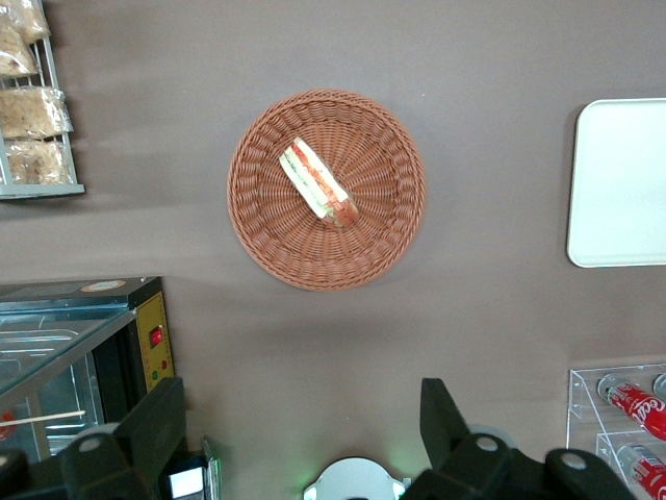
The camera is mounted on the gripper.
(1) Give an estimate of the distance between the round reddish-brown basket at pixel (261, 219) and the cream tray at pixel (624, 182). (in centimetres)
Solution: About 58.7 cm.
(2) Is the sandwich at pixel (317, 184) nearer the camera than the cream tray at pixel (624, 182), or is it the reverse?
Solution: The sandwich.
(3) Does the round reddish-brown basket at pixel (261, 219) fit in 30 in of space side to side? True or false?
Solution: True.
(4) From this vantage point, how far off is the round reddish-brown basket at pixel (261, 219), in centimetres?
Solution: About 64.0 cm.
